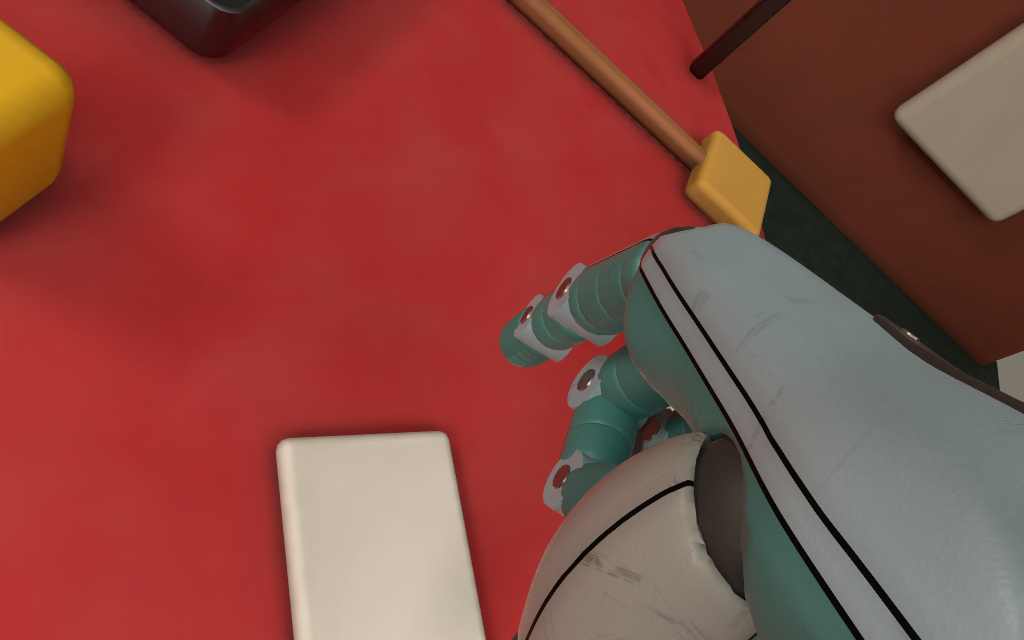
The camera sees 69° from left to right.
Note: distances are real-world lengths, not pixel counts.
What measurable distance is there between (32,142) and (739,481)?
0.19 metres

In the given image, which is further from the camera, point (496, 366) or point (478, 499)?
point (496, 366)

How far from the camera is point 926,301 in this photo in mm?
2354

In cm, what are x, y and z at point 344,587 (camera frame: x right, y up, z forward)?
(-4.8, -7.7, 21.4)

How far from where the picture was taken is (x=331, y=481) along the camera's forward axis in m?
0.23

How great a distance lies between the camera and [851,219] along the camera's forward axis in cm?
225.1

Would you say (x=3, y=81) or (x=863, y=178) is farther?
(x=863, y=178)

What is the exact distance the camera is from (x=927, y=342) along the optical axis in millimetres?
2300

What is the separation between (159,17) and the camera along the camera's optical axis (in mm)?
263

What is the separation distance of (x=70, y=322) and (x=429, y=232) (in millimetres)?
133

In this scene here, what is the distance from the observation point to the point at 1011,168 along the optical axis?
6.167ft

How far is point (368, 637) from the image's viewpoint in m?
0.21

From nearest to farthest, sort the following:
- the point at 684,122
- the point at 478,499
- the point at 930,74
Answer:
the point at 478,499, the point at 684,122, the point at 930,74

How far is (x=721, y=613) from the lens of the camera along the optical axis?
0.09 m

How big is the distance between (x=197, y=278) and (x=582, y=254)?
0.17m

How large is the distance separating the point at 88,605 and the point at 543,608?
0.14m

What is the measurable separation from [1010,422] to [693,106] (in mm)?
421

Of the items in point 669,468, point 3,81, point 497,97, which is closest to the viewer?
point 669,468

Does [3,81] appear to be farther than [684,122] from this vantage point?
No

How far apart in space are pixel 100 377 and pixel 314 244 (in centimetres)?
8.5

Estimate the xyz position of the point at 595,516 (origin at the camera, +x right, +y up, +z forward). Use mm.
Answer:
(12, -27, 103)

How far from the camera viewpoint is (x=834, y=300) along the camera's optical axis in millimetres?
109

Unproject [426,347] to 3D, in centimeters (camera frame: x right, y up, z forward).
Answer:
(-3.2, -1.0, 27.6)
